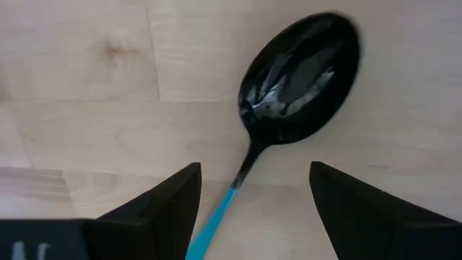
With the gripper as reference, the dark bowl at [299, 68] sits to the right.
Along where the gripper points, the separation between its tips and the dark bowl at [299, 68] is 0.006m.
Per the wrist feed, pointing the jaws at the dark bowl at [299, 68] needs a move up.
